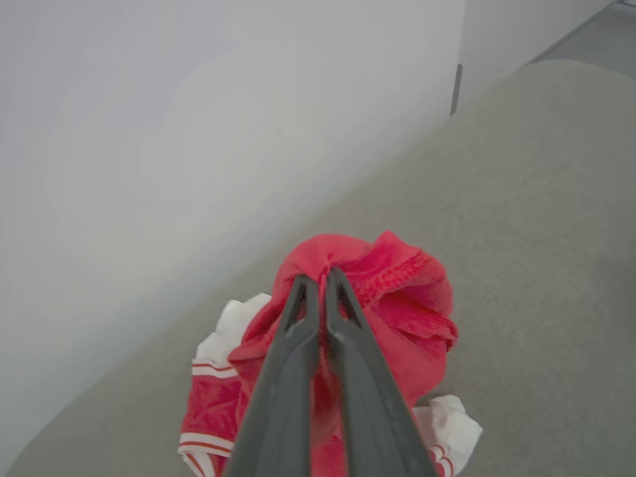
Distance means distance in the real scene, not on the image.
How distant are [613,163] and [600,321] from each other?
0.831ft

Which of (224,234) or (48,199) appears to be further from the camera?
(224,234)

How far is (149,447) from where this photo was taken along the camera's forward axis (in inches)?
14.34

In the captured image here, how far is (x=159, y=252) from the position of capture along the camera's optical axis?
478 mm

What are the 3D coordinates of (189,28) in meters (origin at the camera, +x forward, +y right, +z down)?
(0.317, -0.128, -0.209)

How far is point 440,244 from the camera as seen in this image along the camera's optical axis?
16.32 inches

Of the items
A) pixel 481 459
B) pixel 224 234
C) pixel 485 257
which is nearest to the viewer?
pixel 481 459

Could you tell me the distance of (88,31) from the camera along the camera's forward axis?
0.914 feet

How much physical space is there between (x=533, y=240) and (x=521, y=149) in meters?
0.17

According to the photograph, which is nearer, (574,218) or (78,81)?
(78,81)

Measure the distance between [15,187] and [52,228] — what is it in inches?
2.48

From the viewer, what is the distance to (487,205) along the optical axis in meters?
0.43

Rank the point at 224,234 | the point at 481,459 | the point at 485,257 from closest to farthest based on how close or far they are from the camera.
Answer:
the point at 481,459, the point at 485,257, the point at 224,234

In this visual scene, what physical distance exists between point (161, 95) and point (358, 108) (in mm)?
278

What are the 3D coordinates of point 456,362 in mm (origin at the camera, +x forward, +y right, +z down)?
(334, 141, 128)

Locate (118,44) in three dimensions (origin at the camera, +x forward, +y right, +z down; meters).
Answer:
(0.296, -0.185, -0.181)

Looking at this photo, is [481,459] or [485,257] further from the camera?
[485,257]

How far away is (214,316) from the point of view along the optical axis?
438 mm

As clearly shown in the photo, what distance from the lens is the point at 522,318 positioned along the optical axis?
342mm

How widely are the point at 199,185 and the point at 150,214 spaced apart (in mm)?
73

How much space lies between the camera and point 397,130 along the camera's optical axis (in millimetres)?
575

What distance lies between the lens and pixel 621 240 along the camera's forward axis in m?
0.37

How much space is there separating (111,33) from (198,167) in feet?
0.55
